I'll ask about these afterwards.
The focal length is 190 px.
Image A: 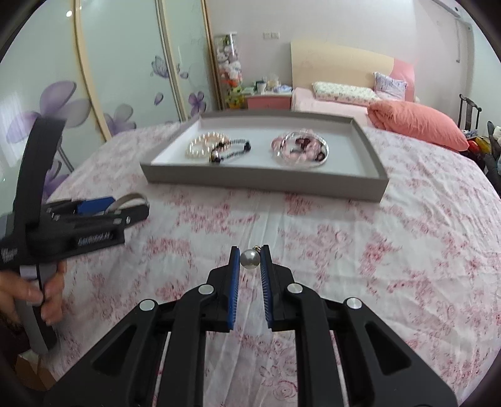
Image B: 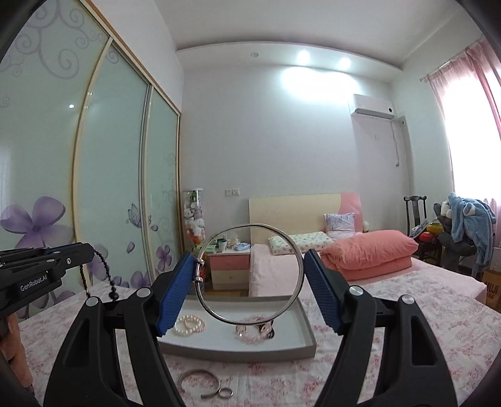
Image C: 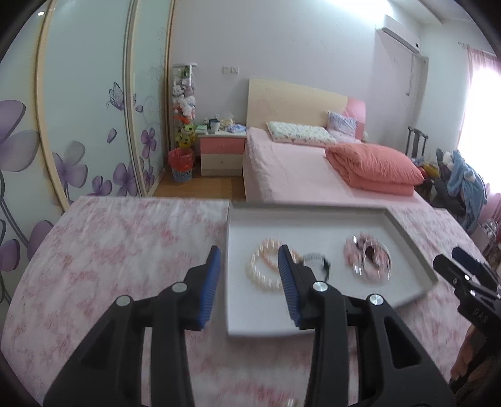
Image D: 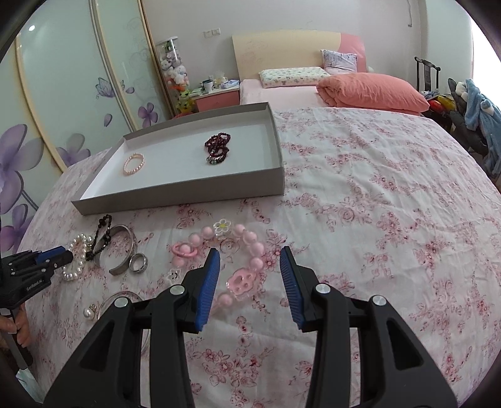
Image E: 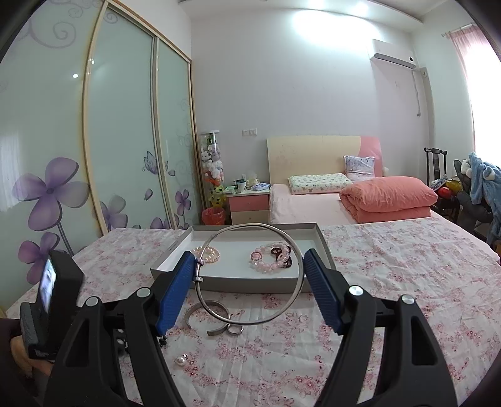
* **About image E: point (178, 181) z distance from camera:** 185.5 cm
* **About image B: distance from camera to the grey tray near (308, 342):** 28.1 cm
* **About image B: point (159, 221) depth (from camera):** 179.5 cm
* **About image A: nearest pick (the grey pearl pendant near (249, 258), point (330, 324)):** Point (330, 324)
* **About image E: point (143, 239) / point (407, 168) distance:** 308.5 cm
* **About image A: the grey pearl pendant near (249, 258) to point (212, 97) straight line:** 222.1 cm
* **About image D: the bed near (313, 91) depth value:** 129.5 cm
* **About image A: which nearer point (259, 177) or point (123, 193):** Point (259, 177)
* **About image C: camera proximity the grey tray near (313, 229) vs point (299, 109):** The grey tray near (313, 229)
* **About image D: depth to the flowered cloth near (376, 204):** 16.9 cm
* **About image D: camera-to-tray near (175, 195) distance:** 19.5 cm
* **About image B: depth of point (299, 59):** 220.5 cm
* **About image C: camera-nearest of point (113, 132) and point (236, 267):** Point (236, 267)
